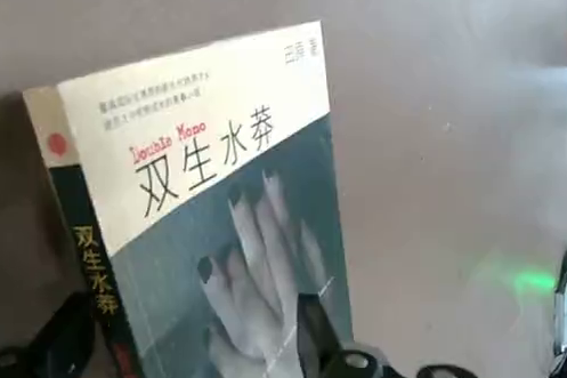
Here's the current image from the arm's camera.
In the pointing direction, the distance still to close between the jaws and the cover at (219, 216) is 0.7 in.
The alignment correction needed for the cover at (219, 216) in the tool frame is 0.3 in right and 1.1 in up.
